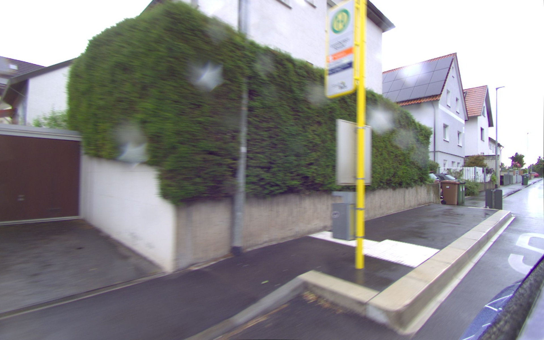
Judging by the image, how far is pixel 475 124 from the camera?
1153 inches

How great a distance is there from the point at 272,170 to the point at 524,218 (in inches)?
362

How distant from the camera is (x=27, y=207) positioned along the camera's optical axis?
22.9ft

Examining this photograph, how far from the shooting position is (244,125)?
461 cm

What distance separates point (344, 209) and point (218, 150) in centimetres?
387

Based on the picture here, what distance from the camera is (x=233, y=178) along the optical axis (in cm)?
432

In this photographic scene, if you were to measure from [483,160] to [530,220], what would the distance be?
19.1 m

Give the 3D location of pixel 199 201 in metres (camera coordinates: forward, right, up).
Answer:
(4.06, -0.99, -0.48)

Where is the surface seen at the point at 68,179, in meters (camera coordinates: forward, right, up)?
(7.60, -5.39, -0.33)

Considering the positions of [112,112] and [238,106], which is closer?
[238,106]

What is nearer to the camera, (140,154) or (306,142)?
(140,154)

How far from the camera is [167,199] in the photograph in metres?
3.81

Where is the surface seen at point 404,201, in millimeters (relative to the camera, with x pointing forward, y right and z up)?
(9306, 4496, -1100)

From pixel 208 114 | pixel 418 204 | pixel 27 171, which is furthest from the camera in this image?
pixel 418 204

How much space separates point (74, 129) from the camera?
7658mm

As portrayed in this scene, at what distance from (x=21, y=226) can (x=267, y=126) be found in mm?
6222

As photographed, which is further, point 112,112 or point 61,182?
point 61,182

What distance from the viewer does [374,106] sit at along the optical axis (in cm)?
718

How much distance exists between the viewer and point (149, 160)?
13.5 ft

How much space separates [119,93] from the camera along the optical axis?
472 centimetres

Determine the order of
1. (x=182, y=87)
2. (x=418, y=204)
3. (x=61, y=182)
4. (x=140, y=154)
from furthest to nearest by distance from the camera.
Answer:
(x=418, y=204), (x=61, y=182), (x=140, y=154), (x=182, y=87)

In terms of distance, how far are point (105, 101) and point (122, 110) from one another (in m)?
0.78

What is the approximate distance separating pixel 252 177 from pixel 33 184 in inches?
244
